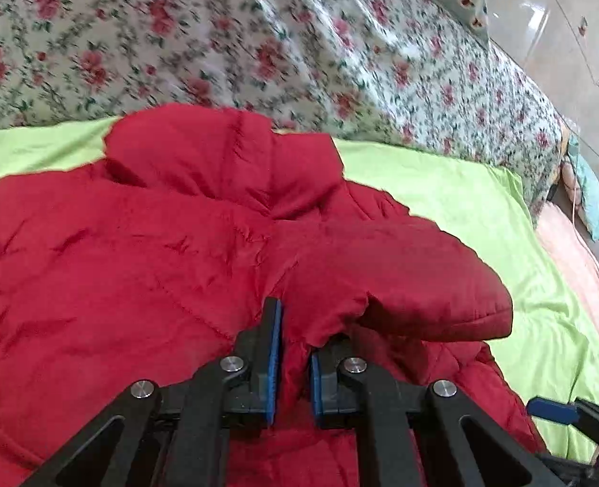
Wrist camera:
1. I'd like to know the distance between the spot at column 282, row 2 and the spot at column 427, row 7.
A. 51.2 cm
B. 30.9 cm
B
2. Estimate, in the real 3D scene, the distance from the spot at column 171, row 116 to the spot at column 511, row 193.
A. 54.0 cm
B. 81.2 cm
B
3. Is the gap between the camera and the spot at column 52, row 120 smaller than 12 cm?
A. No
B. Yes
A
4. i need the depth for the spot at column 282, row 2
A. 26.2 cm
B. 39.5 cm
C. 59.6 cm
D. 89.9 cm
A
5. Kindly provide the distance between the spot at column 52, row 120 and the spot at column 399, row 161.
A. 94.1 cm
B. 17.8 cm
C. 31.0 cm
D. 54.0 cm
D
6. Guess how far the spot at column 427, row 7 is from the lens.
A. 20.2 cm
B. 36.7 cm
B
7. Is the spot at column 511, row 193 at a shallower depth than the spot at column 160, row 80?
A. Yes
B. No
B
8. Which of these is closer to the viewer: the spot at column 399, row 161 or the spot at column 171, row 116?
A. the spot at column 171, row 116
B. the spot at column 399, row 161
A
